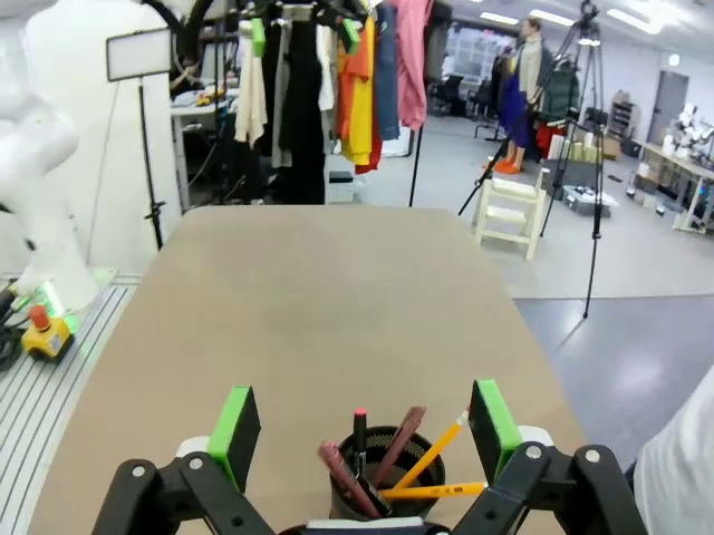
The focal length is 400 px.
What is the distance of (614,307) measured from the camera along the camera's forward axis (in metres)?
2.25

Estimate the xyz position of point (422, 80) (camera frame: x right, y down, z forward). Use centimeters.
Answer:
(30.2, -91.3, 171.6)

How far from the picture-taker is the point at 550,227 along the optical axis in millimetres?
3182

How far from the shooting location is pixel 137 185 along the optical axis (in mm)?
1645

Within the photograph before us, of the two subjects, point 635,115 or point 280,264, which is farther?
point 635,115

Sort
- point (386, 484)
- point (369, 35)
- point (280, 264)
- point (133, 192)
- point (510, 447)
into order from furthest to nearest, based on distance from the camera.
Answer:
point (133, 192)
point (369, 35)
point (280, 264)
point (386, 484)
point (510, 447)

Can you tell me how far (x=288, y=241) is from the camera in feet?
2.43

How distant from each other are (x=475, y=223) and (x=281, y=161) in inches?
60.07

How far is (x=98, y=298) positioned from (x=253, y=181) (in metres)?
2.30

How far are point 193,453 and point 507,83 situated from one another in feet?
15.49

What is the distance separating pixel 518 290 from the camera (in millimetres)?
2369

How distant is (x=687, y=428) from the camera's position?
0.36 meters

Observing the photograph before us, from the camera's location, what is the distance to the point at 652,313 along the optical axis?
221.8 centimetres

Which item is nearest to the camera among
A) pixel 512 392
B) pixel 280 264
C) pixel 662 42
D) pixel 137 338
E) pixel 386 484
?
pixel 386 484

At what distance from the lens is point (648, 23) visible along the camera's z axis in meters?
3.96

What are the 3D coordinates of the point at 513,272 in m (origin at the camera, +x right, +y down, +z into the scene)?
(1.023, -0.032, 2.519)

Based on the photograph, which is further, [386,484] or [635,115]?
[635,115]

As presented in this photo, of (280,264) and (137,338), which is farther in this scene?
(280,264)

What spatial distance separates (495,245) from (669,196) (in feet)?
13.71

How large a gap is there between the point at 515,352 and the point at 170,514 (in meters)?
0.50

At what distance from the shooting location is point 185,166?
10.314ft

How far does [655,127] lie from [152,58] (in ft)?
23.78

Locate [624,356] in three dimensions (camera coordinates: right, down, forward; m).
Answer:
(1.474, 0.435, 1.872)
